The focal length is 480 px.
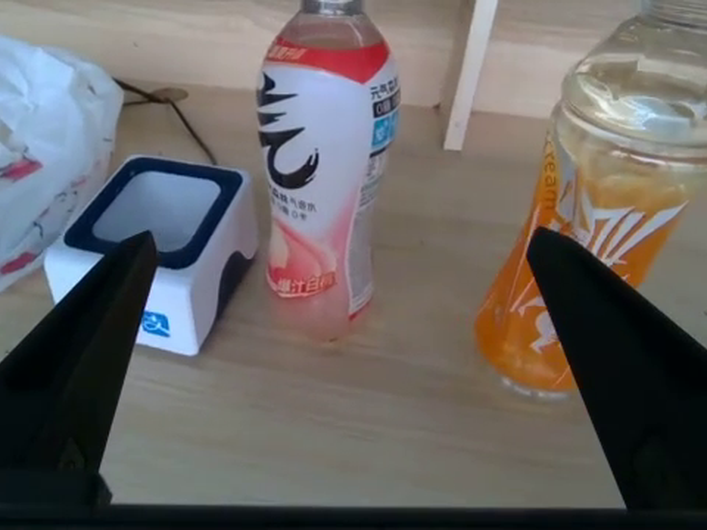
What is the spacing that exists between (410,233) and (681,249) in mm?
218

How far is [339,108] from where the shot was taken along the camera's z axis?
198mm

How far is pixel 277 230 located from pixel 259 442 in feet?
0.37

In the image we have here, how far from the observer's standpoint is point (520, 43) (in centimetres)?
49.7

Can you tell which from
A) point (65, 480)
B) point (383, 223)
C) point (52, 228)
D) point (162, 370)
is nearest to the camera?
point (65, 480)

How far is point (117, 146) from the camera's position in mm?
487

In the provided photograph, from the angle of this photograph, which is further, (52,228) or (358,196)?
(52,228)

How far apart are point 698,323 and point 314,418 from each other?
278 mm

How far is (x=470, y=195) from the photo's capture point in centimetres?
44.6

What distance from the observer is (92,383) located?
0.08 meters

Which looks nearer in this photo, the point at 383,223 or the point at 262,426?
the point at 262,426

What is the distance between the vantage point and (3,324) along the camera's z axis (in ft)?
0.97

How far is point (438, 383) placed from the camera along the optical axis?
0.29m

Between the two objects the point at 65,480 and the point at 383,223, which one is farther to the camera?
the point at 383,223

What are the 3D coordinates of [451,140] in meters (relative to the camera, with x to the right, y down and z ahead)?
(0.098, -0.125, 0.499)

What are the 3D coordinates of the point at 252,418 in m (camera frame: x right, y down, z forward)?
(-0.056, 0.086, 0.264)

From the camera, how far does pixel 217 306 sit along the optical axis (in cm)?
29.9

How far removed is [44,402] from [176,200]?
253mm

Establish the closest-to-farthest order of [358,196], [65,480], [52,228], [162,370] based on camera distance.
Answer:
[65,480]
[358,196]
[162,370]
[52,228]

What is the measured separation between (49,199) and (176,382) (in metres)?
0.18

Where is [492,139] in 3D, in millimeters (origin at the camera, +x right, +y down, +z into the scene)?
(145, -132, 520)

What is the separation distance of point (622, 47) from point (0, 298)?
14.92 inches

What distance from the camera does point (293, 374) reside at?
28.8 cm
